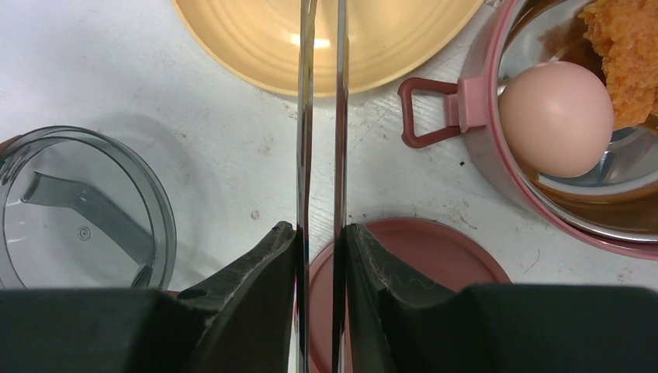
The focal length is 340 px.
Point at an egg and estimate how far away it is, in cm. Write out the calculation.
Position in the image: (555, 113)
Edges: (547, 62), (567, 177)
Apparent size = √((567 − 547)² + (177 − 62)²) = 117 px
Real size ≈ 5.7 cm
Depth = focal length × real size / apparent size = 340 × 5.7 / 117 = 16.6 cm
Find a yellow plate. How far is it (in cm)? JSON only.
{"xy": [245, 30], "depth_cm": 21.4}
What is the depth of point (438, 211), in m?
0.214
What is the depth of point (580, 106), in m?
0.151
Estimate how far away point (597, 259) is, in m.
0.200
